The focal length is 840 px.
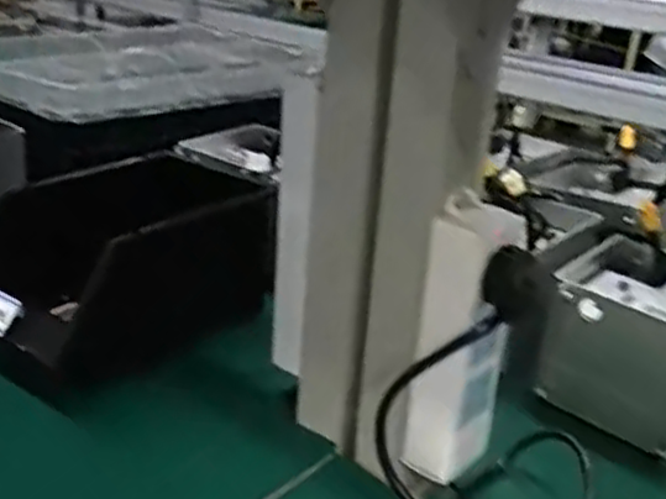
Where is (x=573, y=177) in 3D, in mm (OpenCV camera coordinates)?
(255, -77, 902)

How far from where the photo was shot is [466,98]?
1.541ft

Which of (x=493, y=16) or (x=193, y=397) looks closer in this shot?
(x=493, y=16)

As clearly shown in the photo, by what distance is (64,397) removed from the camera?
59.7cm

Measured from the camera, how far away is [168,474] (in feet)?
1.772

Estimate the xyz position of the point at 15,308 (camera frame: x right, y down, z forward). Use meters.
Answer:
(-0.238, 0.044, 0.619)

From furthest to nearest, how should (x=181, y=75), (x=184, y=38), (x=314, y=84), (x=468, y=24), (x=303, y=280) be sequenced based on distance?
(x=184, y=38) → (x=181, y=75) → (x=303, y=280) → (x=314, y=84) → (x=468, y=24)

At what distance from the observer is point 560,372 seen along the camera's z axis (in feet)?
2.117

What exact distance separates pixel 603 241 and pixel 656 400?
6.03 inches

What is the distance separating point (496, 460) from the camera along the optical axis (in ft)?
1.903

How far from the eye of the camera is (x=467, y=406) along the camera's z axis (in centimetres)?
50.9

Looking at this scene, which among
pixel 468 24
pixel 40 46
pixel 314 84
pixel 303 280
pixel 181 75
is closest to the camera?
pixel 468 24

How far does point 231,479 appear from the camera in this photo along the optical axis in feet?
1.782

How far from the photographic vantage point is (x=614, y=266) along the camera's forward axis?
0.710 m

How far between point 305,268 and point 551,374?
217 mm

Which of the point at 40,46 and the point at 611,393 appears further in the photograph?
the point at 40,46

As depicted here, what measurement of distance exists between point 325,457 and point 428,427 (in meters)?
0.095

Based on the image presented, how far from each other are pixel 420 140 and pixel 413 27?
62 millimetres

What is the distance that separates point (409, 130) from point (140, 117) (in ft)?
1.674

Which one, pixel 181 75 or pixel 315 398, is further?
pixel 181 75

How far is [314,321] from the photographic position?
0.582m

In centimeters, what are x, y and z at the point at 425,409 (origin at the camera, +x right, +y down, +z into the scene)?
(5.6, 9.8, 51.4)

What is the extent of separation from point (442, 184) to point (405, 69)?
0.221 feet
